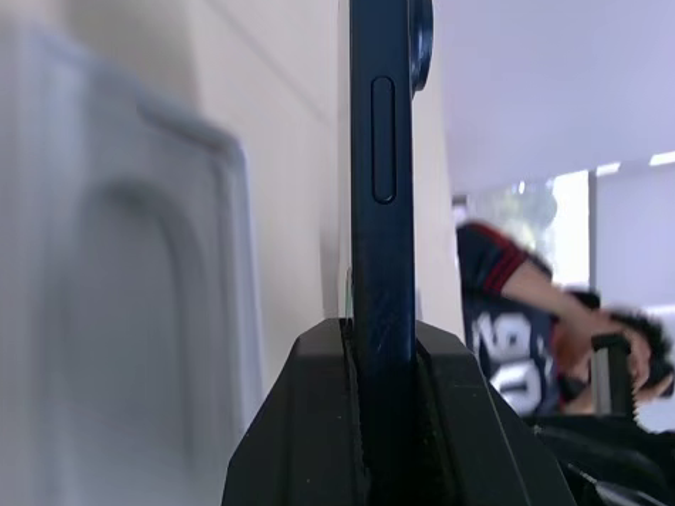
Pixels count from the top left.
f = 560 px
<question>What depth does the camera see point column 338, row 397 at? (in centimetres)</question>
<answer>6.9 cm</answer>
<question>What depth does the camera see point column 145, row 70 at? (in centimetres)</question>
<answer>19.9 cm</answer>
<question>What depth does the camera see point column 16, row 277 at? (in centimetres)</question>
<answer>13.3 cm</answer>
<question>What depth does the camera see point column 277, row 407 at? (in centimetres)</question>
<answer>7.0 cm</answer>
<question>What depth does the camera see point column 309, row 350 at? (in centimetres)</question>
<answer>8.1 cm</answer>
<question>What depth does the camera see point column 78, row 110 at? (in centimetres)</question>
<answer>16.4 cm</answer>
